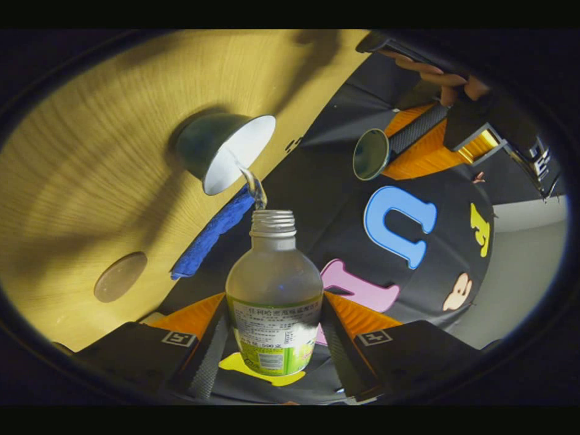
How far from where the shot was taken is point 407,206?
56.4cm

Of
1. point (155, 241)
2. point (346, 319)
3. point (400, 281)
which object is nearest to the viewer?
point (346, 319)

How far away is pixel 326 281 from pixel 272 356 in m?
0.439

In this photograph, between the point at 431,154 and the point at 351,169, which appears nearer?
the point at 431,154

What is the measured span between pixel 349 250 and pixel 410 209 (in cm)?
26.8

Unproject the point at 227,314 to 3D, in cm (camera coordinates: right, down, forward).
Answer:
(-4.2, 7.6, 11.4)

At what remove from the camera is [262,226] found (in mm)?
117

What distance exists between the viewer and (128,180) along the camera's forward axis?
97 mm

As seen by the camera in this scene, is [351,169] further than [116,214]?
Yes

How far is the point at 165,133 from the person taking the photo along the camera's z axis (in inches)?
3.96

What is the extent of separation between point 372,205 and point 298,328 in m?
0.532

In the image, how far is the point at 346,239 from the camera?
21.67 inches

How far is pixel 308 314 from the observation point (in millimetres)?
110

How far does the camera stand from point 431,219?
1.837ft

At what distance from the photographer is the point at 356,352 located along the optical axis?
0.063m

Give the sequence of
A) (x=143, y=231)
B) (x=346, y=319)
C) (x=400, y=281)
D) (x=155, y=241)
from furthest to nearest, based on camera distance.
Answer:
1. (x=400, y=281)
2. (x=155, y=241)
3. (x=143, y=231)
4. (x=346, y=319)

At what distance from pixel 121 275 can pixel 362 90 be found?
802mm

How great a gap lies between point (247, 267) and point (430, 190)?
0.698 m

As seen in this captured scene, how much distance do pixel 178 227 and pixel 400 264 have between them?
615 millimetres

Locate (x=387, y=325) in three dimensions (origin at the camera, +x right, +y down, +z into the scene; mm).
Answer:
(55, 67, 82)

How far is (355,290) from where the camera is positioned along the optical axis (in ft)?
1.691

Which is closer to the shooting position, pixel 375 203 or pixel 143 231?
pixel 143 231

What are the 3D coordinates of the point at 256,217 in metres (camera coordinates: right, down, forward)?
(-0.021, 0.000, 0.120)
